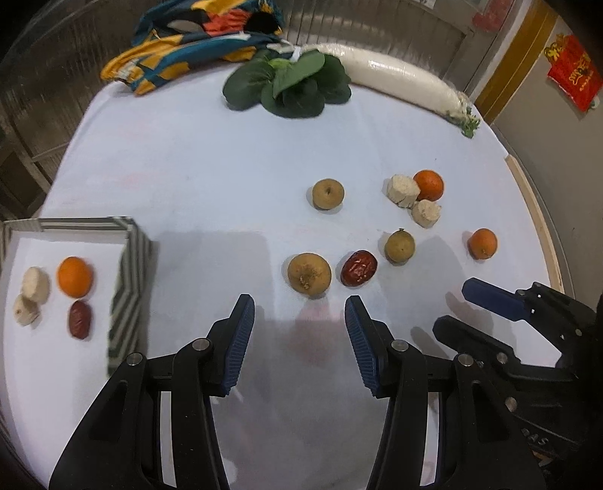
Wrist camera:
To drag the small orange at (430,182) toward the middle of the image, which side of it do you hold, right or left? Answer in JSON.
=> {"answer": "left"}
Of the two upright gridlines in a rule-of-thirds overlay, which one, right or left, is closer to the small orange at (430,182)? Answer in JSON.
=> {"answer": "right"}
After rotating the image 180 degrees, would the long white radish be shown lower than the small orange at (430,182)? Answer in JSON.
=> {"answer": "yes"}
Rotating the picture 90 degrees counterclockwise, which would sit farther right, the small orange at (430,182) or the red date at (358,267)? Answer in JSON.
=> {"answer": "the red date"}
